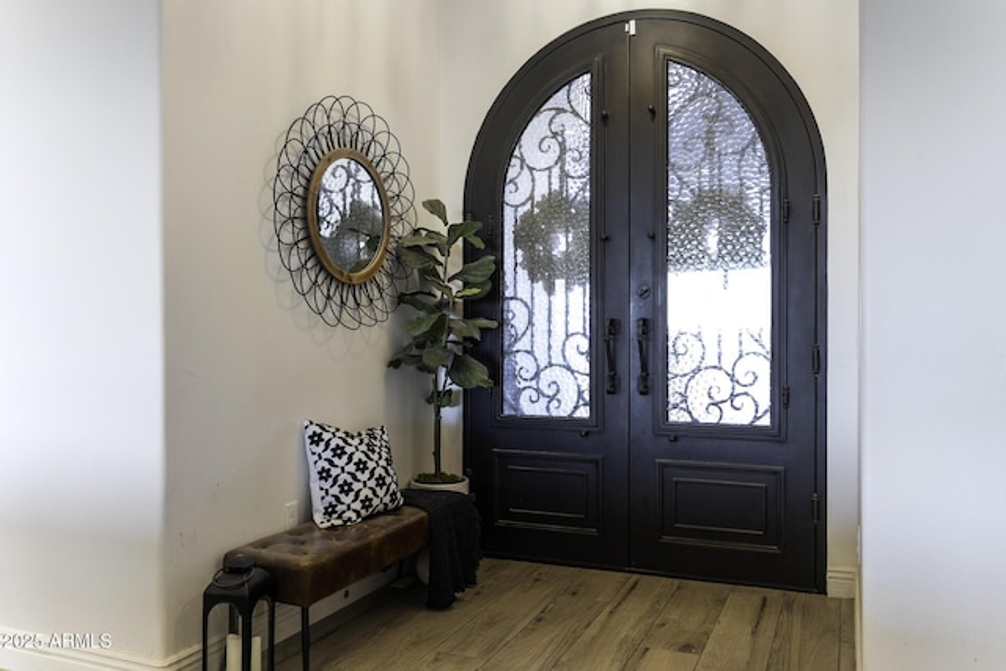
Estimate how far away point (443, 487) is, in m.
3.660
